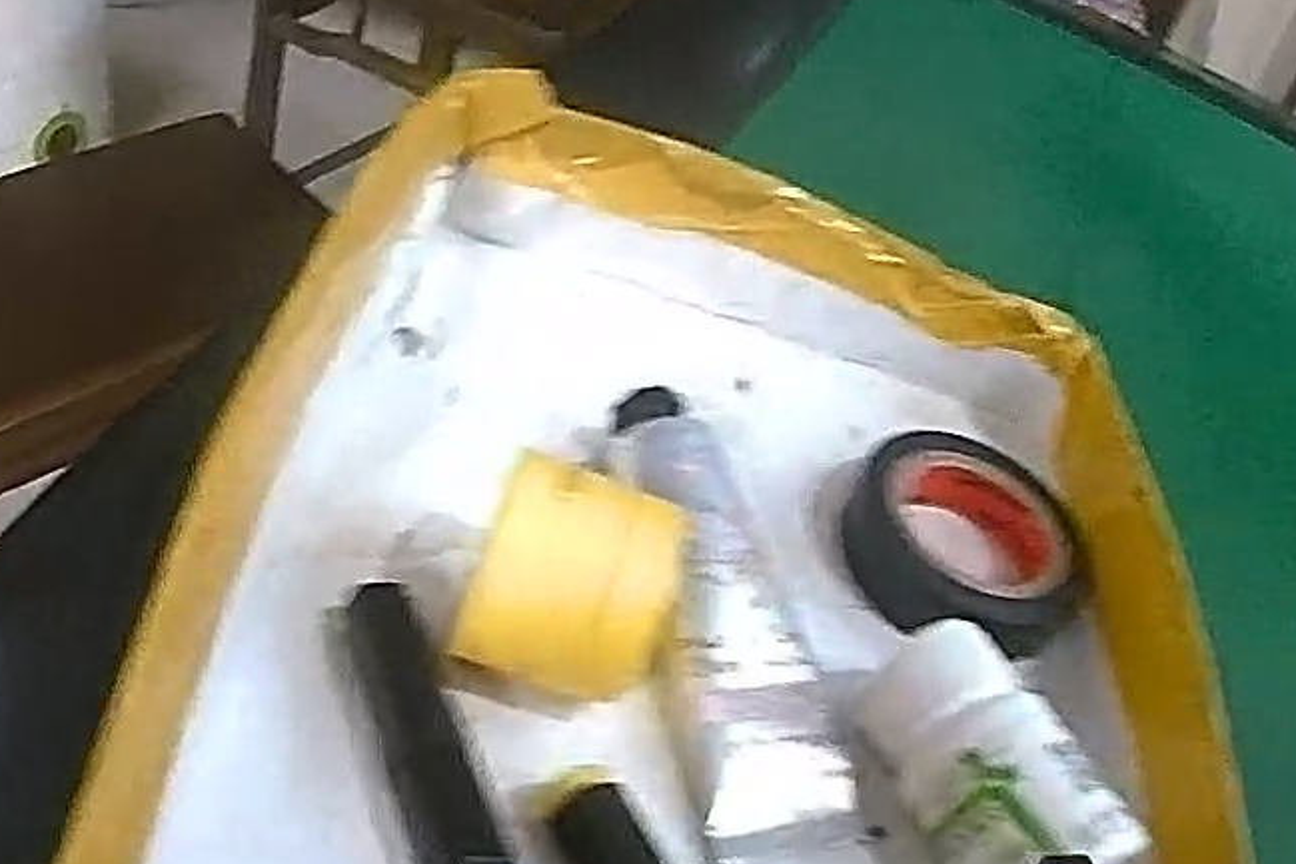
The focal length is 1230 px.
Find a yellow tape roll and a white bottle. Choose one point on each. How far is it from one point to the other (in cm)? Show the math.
Yellow tape roll: pixel (570, 577), depth ≈ 19.4 cm
White bottle: pixel (995, 787), depth ≈ 20.8 cm
Difference in the image plane ≈ 8.0 cm
Depth difference = 20.8 − 19.4 = 1.4 cm
Distance = √(difference in the image plane² + depth difference²) = √(8.0² + 1.4²) = 8.1 cm
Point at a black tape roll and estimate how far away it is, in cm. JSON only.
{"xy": [965, 537], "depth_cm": 27.5}
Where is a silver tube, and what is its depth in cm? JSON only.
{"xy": [745, 637], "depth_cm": 22.9}
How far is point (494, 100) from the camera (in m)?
0.261
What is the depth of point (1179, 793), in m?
0.232
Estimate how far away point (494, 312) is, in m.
0.272
